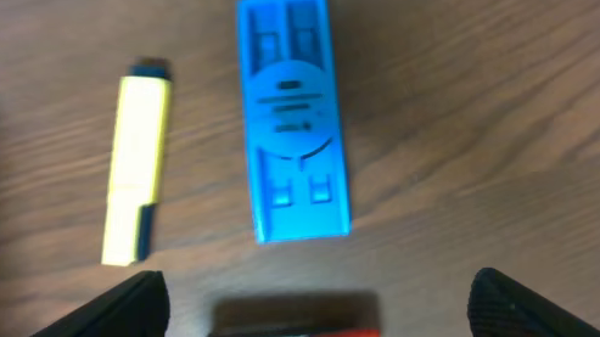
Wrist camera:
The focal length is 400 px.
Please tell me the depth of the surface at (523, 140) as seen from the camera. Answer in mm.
233 millimeters or so.
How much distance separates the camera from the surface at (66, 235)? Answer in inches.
That's 9.7 inches.
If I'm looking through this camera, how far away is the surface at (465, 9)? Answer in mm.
It's about 242 millimeters away.
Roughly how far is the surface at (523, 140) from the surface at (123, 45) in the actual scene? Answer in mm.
My estimate is 257 millimeters.
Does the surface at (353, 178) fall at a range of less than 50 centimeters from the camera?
yes
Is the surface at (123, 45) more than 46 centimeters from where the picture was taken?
no
